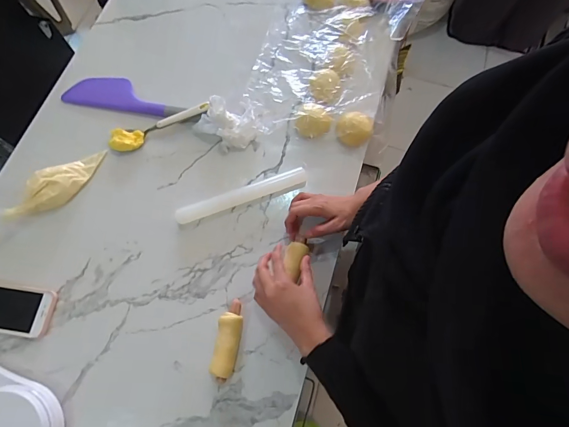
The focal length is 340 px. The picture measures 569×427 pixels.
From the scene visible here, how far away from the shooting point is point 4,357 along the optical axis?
0.505 metres

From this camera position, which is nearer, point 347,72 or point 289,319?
point 289,319

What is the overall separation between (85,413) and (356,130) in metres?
0.598

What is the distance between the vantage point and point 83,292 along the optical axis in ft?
1.754

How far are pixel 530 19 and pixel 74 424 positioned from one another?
2.192 metres

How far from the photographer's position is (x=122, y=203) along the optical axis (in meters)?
0.582

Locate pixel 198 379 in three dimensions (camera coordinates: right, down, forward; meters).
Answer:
(-0.125, 0.243, 0.500)

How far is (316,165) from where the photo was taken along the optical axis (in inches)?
24.36

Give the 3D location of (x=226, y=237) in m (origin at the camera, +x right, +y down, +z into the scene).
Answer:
(-0.096, 0.040, 0.568)

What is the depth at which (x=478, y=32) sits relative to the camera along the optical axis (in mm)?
1688

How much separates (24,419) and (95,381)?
0.087 metres

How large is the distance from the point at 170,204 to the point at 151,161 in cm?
8.8

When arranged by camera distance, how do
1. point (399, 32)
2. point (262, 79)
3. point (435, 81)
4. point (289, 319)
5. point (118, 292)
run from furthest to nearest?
point (435, 81) > point (262, 79) > point (399, 32) > point (118, 292) > point (289, 319)

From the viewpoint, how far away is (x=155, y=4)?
0.702m

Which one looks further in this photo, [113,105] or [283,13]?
[283,13]

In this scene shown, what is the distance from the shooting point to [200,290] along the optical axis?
1.767 ft

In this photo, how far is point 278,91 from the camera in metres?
0.644

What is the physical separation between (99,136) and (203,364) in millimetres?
530

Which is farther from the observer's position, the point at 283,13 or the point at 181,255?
the point at 283,13

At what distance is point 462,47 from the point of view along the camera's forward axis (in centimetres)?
175.2

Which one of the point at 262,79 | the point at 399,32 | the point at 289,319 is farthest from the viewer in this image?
the point at 262,79

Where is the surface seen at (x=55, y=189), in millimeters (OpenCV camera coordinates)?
(-372, -39, 556)

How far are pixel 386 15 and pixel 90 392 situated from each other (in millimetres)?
791
